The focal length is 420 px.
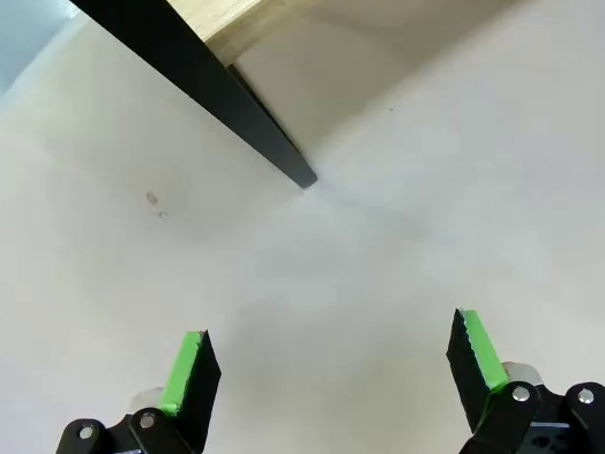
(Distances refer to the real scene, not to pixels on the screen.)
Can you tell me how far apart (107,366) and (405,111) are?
258mm

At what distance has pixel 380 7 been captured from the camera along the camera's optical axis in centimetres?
24.7

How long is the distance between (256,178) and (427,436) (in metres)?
0.188

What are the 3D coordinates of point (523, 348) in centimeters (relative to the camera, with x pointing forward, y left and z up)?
(21.8, -13.1, -7.3)

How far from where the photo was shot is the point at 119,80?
0.892 ft

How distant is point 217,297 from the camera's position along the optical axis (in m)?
0.249

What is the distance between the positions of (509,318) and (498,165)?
0.090 metres

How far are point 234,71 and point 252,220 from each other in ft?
0.328

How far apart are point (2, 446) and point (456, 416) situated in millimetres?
377

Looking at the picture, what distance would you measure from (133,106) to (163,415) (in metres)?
0.235

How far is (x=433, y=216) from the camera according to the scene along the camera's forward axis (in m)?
0.233

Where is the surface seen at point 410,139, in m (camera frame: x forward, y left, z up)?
(0.238, -0.064, 0.052)

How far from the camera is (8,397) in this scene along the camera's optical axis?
272 mm

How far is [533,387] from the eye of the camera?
8.5cm

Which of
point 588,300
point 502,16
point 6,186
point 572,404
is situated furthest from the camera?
point 6,186

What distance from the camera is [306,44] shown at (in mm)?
253

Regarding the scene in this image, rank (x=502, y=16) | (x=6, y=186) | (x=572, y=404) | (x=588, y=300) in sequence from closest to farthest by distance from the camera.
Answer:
(x=572, y=404) < (x=588, y=300) < (x=502, y=16) < (x=6, y=186)

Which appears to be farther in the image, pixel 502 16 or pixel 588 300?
pixel 502 16

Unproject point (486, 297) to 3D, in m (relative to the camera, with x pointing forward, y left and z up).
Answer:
(0.224, -0.106, -0.041)

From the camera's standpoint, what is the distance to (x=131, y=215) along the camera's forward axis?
26.2cm

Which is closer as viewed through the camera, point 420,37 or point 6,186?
point 420,37

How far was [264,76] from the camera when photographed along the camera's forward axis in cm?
25.5

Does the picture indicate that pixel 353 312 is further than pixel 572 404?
Yes
